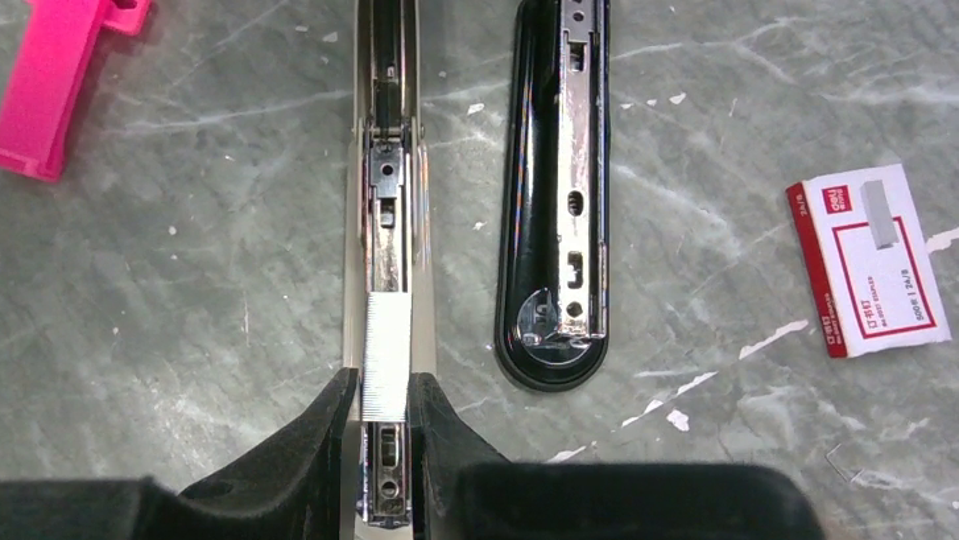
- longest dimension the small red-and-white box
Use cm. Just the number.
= 6.7
